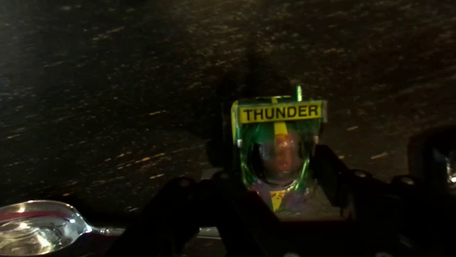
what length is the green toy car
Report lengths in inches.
Roughly 2.8 in at its longest.
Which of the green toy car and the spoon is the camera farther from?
The spoon is the more distant one.
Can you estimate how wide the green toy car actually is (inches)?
About 1.9 in, judging by the image.
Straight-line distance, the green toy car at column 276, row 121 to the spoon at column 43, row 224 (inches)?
6.8 in
